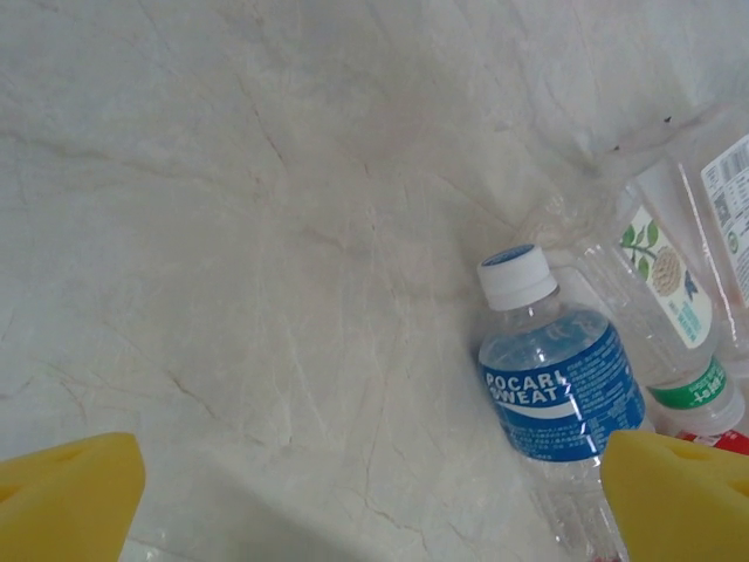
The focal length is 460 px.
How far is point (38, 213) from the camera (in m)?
0.159
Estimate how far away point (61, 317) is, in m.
0.161
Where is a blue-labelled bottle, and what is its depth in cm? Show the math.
Pixel: (557, 379)
Opposite edges: (504, 430), (631, 377)
Size in the image = sqrt((631 - 504)**2 + (430 - 377)**2) = 138 px
True size ~ 5.9 cm
Depth = focal length * true size / size in the image = 460 * 5.9 / 138 = 19.7 cm
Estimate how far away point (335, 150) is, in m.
0.209
